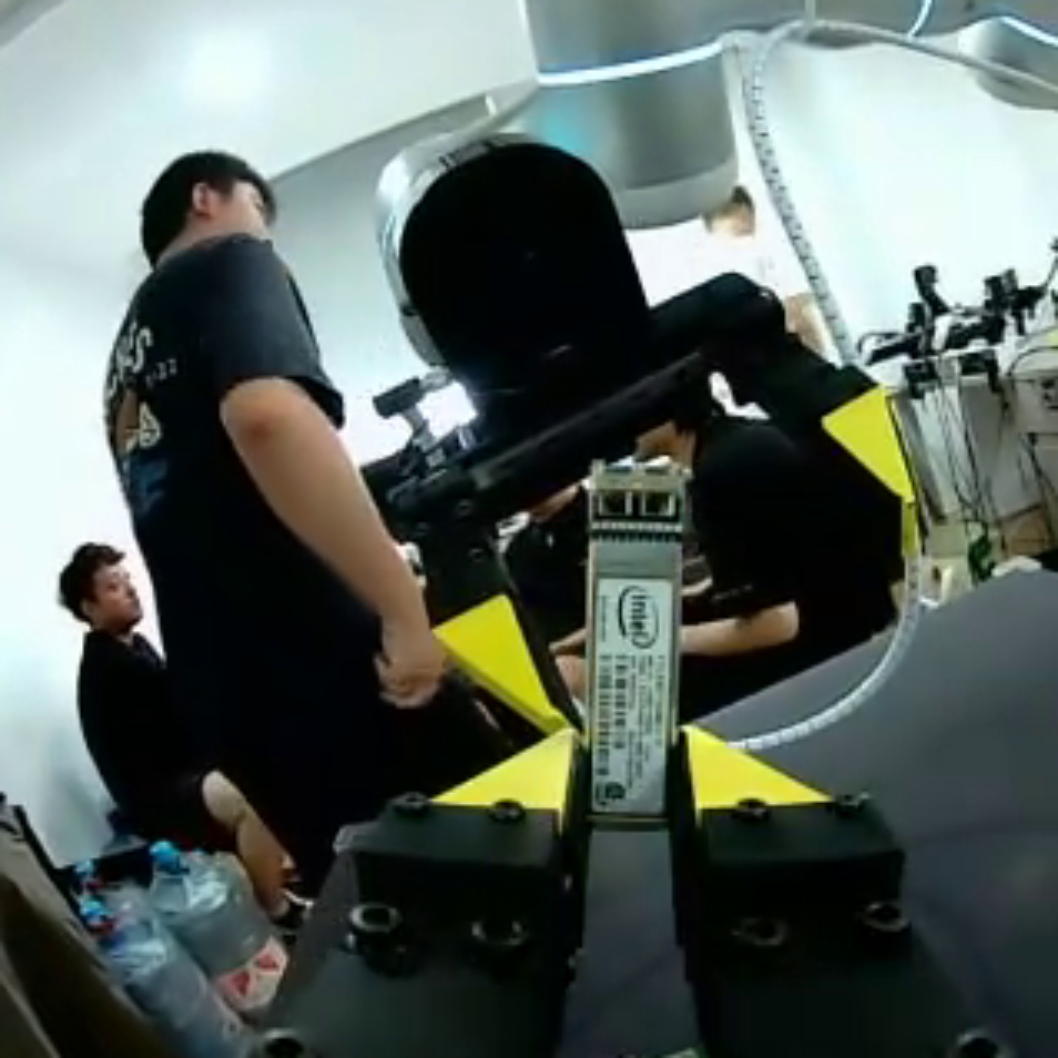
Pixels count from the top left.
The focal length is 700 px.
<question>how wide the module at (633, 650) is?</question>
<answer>1.4 cm.</answer>
